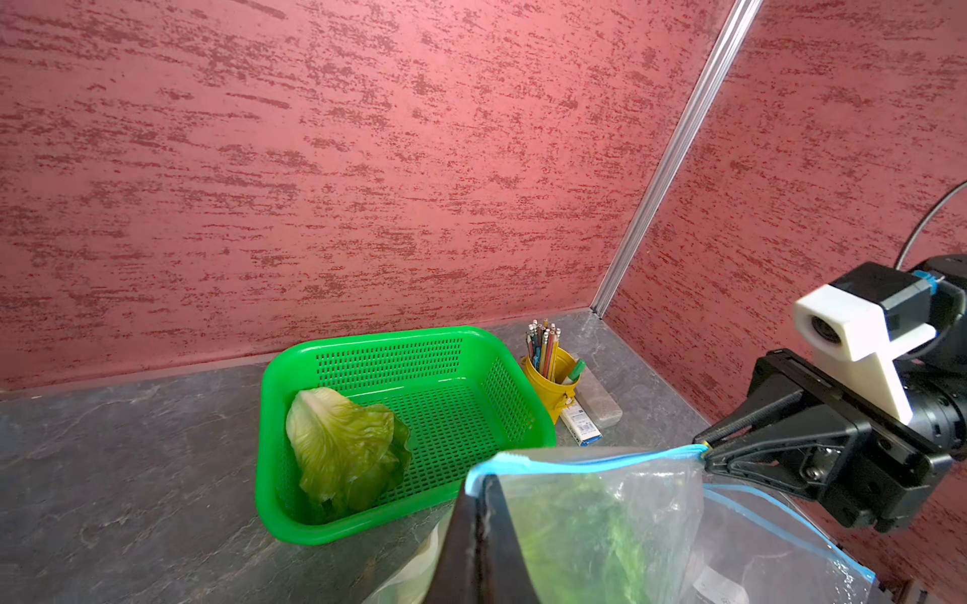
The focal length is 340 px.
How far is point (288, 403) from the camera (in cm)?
47.1
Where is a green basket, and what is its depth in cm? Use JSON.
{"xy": [448, 378], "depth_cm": 64.2}
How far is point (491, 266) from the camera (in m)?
0.748
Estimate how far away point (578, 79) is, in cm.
59.7
